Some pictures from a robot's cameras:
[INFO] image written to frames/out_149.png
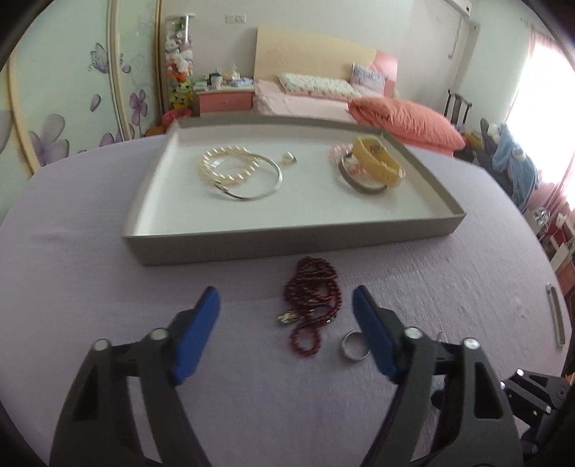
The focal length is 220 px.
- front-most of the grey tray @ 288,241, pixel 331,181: grey tray @ 288,241
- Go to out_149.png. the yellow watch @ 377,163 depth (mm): 221
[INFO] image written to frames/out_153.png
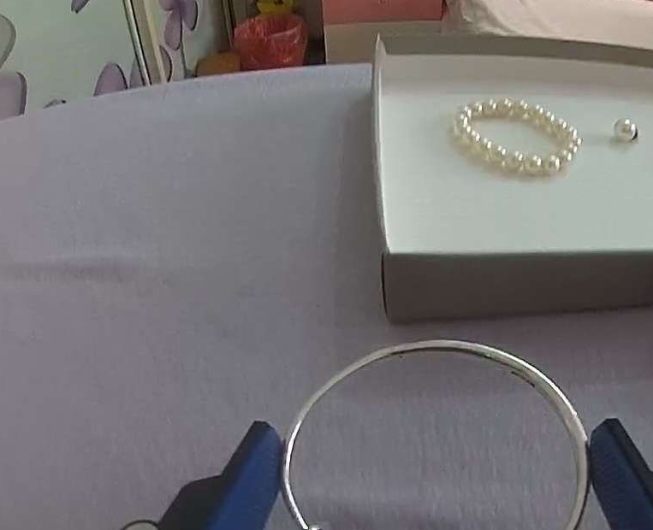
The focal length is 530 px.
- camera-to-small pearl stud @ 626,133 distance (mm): 263
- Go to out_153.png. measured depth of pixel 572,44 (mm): 306
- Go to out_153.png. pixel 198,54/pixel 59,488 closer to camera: pixel 59,488
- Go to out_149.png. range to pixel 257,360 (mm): 117
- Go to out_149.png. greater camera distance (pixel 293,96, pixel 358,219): pixel 293,96
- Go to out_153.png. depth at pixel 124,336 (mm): 208
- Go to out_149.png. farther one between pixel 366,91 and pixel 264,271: pixel 366,91
